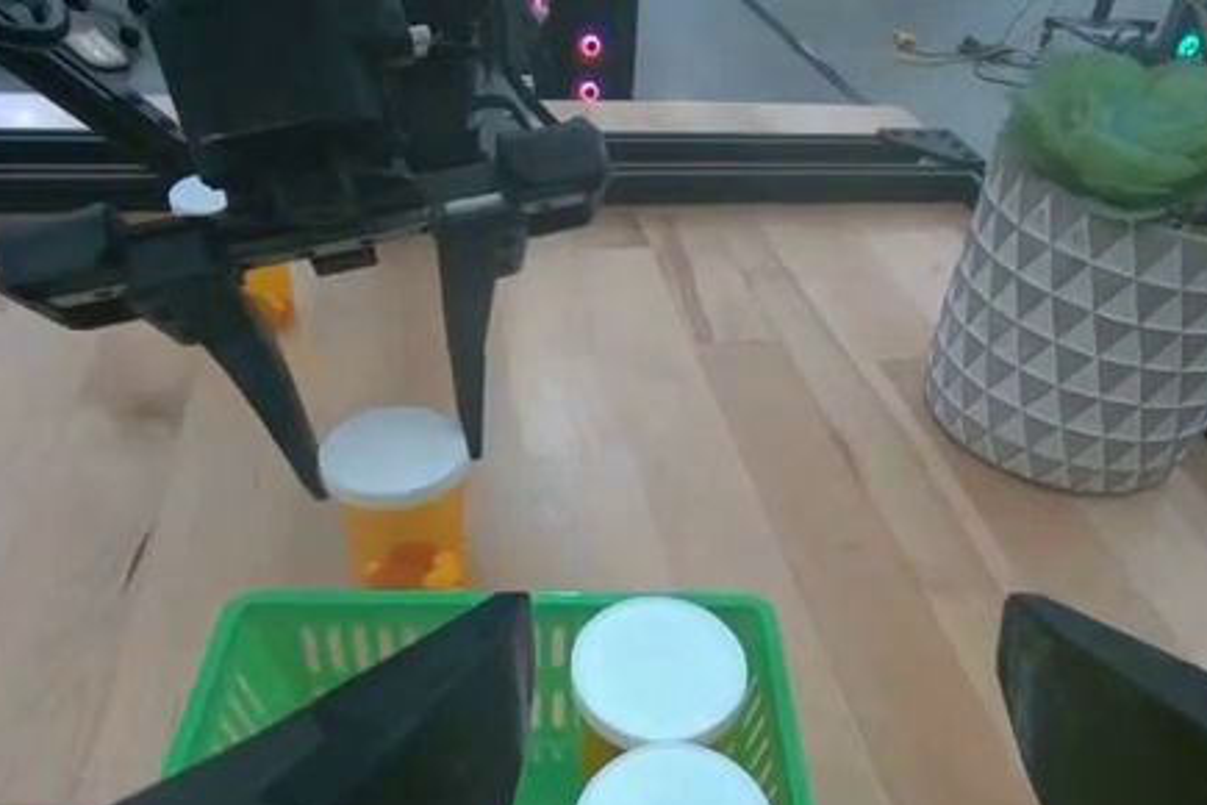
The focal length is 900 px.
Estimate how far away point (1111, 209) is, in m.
0.327
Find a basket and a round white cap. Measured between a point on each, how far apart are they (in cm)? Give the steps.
Basket: pixel (295, 639), depth ~ 25.1 cm
Round white cap: pixel (395, 459), depth ~ 28.2 cm
Offset in the image plane ~ 5.5 cm
Depth offset = 28.2 - 25.1 = 3.1 cm
Total distance = sqrt(offset in the image plane**2 + depth offset**2) = sqrt(5.5**2 + 3.1**2) = 6.3 cm
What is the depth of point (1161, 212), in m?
0.324
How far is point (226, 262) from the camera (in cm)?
26.6
